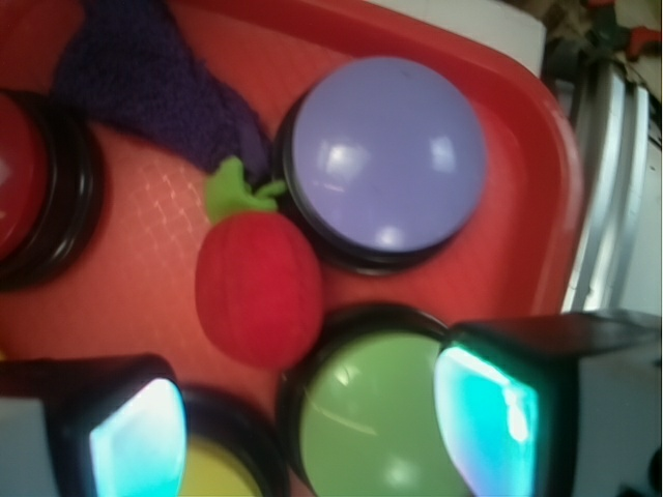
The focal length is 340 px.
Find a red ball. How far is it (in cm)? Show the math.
Location: (258, 291)
Opposite edges: (260, 212), (260, 367)
Size in pixels = 367 - 212 = 155 px
Real size ~ 5.1 cm
Distance = focal length * real size / size in pixels = 340 * 5.1 / 155 = 11.2 cm
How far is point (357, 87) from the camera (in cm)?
11.6
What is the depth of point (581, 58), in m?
0.162
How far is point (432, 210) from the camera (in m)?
0.116
